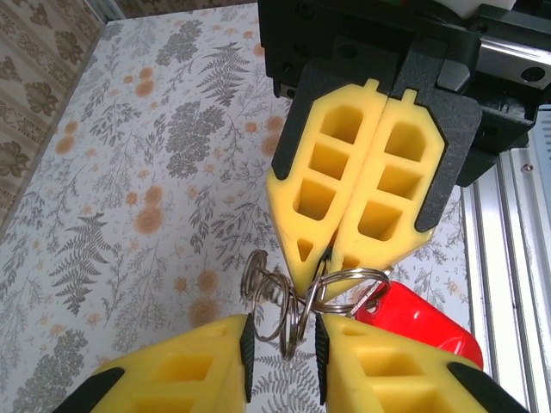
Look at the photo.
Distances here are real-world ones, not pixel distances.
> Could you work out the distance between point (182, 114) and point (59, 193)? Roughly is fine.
About 10 inches.
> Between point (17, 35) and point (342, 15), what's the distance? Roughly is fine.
They're about 30 inches apart.
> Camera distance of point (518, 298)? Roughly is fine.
14 inches from the camera.
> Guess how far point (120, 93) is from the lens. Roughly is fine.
Around 25 inches.
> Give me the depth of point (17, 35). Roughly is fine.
24 inches or so.
